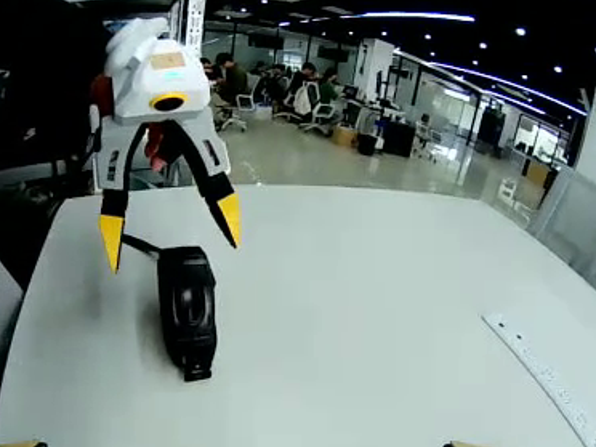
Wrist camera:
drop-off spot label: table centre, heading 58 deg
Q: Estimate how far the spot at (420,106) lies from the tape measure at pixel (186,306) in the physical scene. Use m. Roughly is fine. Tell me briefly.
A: ~6.39 m
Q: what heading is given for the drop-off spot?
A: The heading given is 58 degrees.
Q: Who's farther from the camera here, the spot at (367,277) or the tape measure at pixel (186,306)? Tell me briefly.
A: The spot at (367,277) sits farther back.
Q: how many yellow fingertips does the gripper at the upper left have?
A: It has two yellow fingertips.
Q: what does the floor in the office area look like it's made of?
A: It looks like shiny, polished tile or a similar hard, glossy material.
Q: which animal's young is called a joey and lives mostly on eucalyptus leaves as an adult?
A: the koala
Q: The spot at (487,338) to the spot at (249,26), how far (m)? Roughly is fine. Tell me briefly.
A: I get 6.73 m.
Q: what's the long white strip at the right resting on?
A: on the white table
